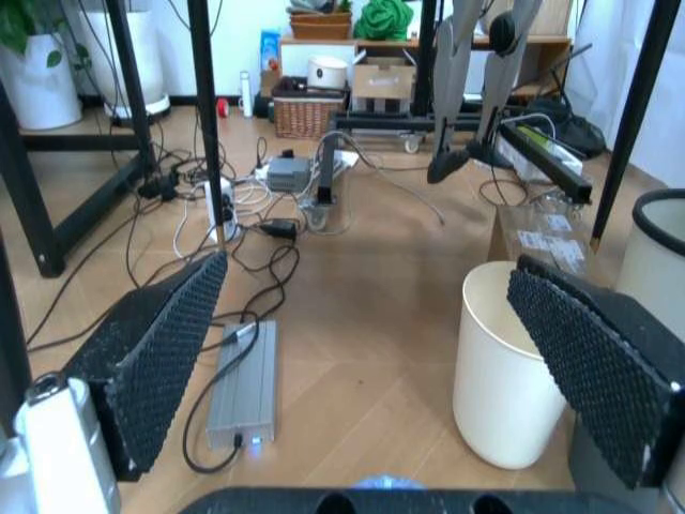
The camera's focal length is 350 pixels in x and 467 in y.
Given point x=127, y=38 and point x=315, y=471, return the one closer to the camera.
A: point x=315, y=471
B: point x=127, y=38
A: point x=315, y=471
Given point x=149, y=268 and point x=295, y=114, return the one closer to the camera.
A: point x=295, y=114
B: point x=149, y=268
B: point x=149, y=268
Given point x=666, y=21 and point x=359, y=416, return the one closer to the camera.
A: point x=359, y=416
B: point x=666, y=21
A: point x=359, y=416
Determine whether point x=39, y=95 is positioned at a distance of less than 5.3 m from the camera.
A: Yes
B: No
A: Yes
Distance from point x=149, y=268 to point x=127, y=38?
A: 0.46 m
B: 0.90 m
B: 0.90 m
Straight-line distance, point x=295, y=114 to point x=359, y=416?
A: 6.58 m
B: 1.60 m
C: 13.33 m
D: 3.25 m
B: 1.60 m
how far point x=666, y=21 from point x=39, y=95
A: 3.05 m
B: 0.47 m
C: 0.88 m
D: 1.63 m
A: 3.05 m
